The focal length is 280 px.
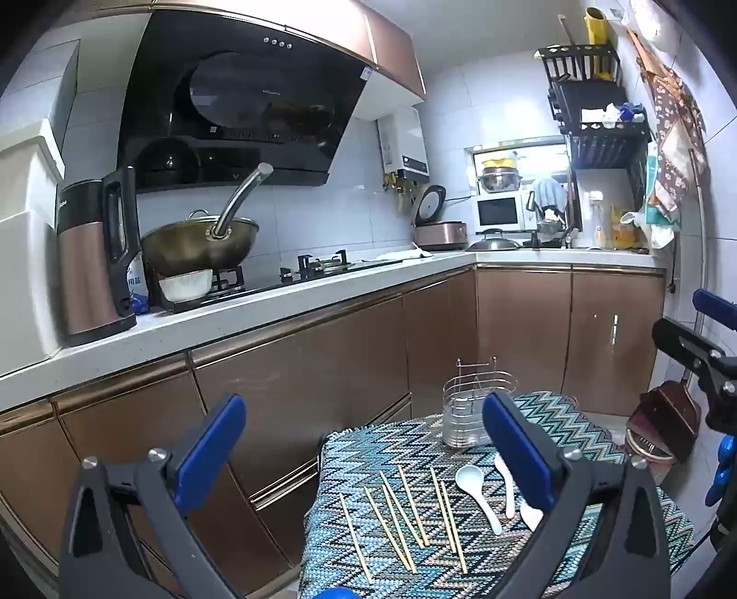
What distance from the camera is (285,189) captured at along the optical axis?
1.102 metres

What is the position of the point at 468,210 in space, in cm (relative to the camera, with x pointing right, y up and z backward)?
(66.7, 64.6, -166.6)

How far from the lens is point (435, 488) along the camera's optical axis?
1.331 ft

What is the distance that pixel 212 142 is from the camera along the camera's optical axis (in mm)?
697

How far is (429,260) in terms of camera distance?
88.0 cm

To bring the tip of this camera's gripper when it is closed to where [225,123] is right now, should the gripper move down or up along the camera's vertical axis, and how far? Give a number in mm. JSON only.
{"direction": "up", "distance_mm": 551}

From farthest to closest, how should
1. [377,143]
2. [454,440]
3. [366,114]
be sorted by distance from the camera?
[377,143]
[366,114]
[454,440]

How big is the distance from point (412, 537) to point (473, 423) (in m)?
0.241

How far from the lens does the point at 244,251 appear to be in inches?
25.97

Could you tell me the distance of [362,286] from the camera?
64.8 centimetres

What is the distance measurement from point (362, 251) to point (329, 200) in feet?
1.069

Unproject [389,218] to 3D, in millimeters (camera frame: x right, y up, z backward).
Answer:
(149, 550, -1627)

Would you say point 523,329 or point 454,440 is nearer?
point 454,440

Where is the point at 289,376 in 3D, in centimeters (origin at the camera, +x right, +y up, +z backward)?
(-14.4, -12.6, -52.2)

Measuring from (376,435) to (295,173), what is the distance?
39.85 inches

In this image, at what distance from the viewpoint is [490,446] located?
0.487 m

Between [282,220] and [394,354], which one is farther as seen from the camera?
[282,220]

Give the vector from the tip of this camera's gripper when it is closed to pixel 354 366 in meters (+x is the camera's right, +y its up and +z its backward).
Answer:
(-0.023, -0.095, -0.526)

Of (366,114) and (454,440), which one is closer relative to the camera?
(454,440)

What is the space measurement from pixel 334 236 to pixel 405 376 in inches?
31.29

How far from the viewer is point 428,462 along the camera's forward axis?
0.481 meters

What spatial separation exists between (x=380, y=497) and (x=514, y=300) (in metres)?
1.014

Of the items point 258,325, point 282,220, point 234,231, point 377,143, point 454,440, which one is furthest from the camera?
point 377,143

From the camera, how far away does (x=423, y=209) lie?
1.654m

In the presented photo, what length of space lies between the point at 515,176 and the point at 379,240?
959 mm

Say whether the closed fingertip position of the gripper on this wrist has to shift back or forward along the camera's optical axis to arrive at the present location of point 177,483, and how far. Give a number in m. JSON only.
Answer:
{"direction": "back", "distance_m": 0.070}

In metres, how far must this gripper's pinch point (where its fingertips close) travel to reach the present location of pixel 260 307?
0.377
